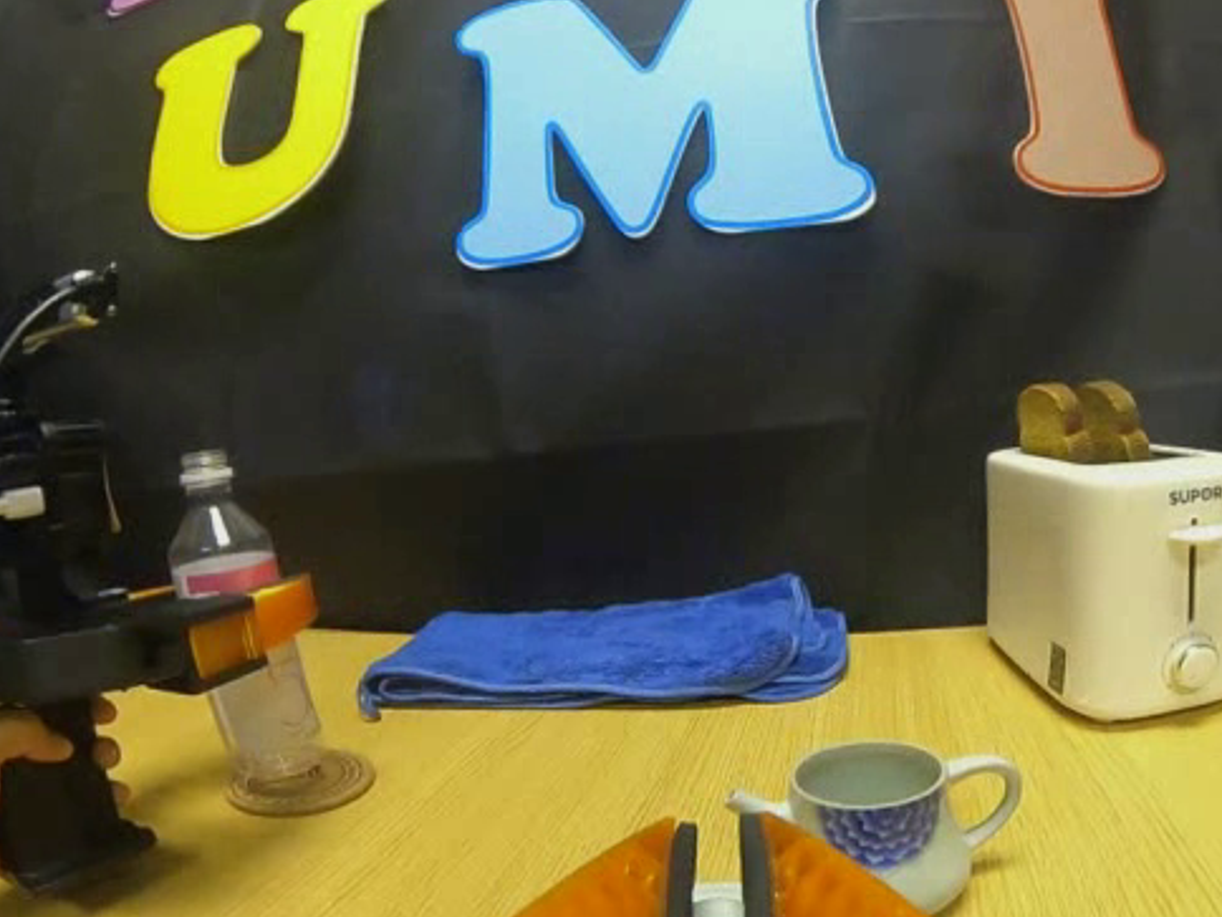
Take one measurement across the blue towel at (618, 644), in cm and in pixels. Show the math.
Real size ≈ 34.5 cm
Endpoints: (390, 654), (844, 635)
Apparent size = sqrt((844 - 390)^2 + (654 - 635)^2) = 454 px
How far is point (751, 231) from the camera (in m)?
0.621
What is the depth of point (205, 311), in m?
0.667
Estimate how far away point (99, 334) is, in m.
0.680
